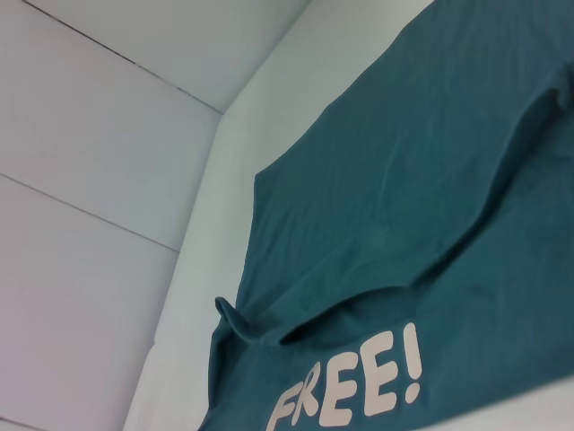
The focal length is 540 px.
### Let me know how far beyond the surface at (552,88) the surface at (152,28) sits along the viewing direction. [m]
0.796

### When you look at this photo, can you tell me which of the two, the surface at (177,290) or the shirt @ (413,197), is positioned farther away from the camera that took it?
surface at (177,290)

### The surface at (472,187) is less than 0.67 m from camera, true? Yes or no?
yes

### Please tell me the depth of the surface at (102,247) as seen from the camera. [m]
1.029

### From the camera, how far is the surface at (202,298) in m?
0.835

